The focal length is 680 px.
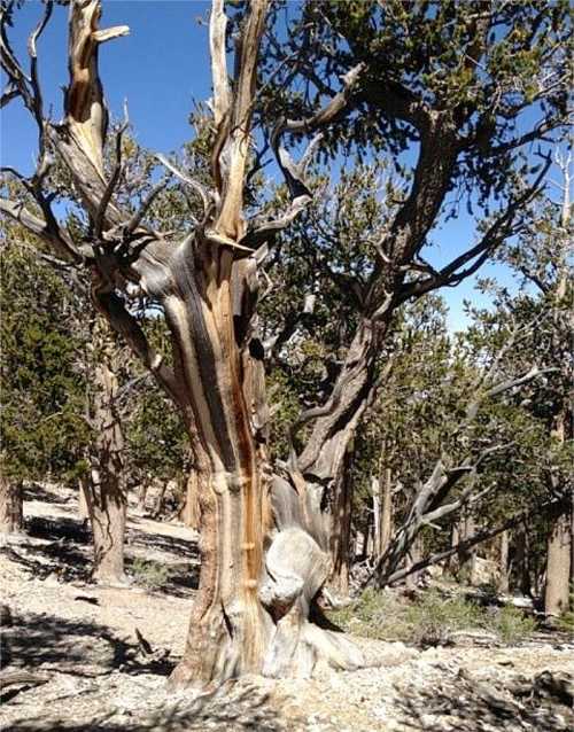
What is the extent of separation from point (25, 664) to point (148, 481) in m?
12.8

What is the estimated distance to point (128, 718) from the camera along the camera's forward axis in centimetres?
402

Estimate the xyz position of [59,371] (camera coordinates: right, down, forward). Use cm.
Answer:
(-387, 9, 1159)

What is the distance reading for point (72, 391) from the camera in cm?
1141

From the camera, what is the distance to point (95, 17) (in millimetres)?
4609

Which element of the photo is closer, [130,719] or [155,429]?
[130,719]

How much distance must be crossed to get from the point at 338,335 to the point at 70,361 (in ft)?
15.3

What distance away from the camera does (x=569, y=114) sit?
21.1 ft

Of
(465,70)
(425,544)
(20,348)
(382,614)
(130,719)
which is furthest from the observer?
(425,544)

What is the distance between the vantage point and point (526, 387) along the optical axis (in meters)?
12.3

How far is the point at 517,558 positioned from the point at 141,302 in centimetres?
1982

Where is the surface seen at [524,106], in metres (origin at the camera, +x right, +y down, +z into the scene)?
(2.07, -2.28, 5.98)

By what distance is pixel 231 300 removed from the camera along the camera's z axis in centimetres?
448

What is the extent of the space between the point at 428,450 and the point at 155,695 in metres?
7.49

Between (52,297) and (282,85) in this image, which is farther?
(52,297)

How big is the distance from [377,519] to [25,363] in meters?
9.80

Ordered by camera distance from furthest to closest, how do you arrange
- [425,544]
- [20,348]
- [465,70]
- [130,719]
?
[425,544]
[20,348]
[465,70]
[130,719]

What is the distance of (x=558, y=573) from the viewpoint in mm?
13500

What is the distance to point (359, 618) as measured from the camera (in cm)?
714

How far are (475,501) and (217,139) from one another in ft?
31.7

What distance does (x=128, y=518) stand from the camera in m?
25.0

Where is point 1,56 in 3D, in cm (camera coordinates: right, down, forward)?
(-189, -204, 452)

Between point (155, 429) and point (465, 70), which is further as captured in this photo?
point (155, 429)
